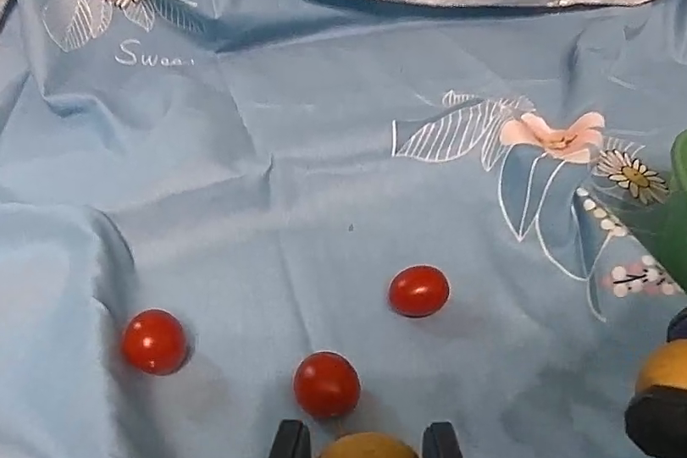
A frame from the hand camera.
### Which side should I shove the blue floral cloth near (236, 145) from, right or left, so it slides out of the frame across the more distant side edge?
left

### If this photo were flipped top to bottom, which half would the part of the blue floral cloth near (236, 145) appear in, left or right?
left

